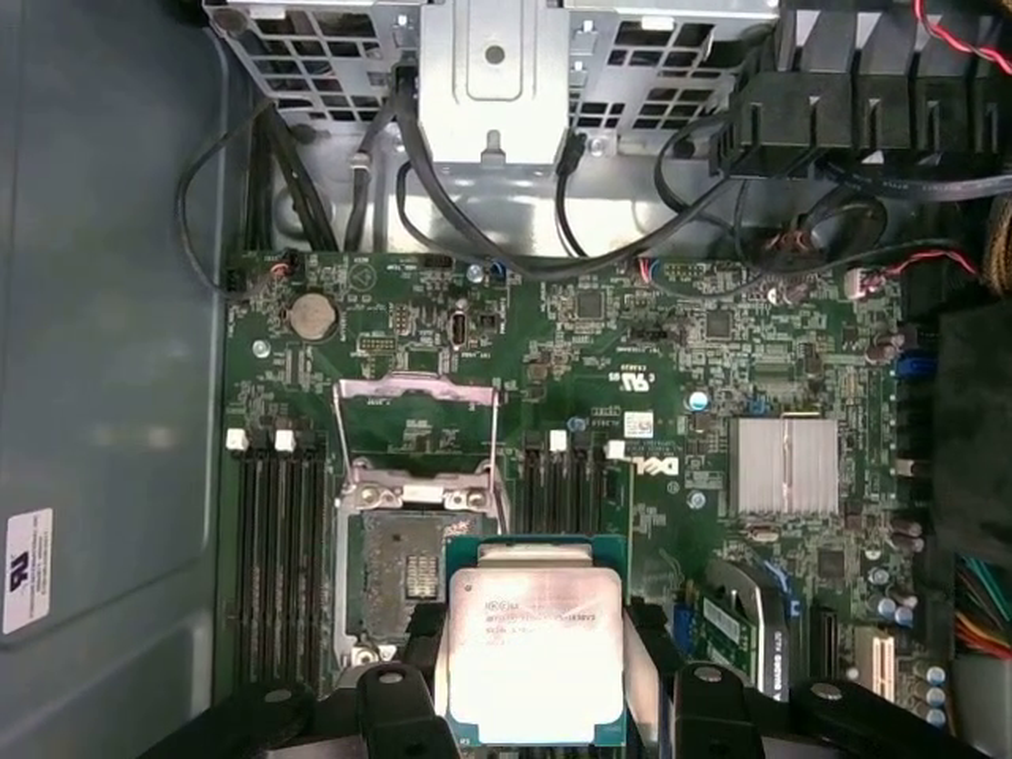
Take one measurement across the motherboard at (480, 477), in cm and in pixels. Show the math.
Physical size: about 30.0 cm
Endpoints: (222, 472), (895, 486)
Apparent size = sqrt((895 - 222)^2 + (486 - 472)^2) = 673 px
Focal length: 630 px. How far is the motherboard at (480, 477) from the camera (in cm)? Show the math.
Distance from the camera = focal length * physical size / apparent size = 630 * 30.0 / 673 = 28.1 cm
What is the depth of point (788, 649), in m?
0.208
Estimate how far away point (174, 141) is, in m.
0.236
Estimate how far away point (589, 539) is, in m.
0.169
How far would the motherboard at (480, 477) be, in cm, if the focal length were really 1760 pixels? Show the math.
Distance from the camera = focal length * physical size / apparent size = 1760 * 30.0 / 673 = 78.5 cm
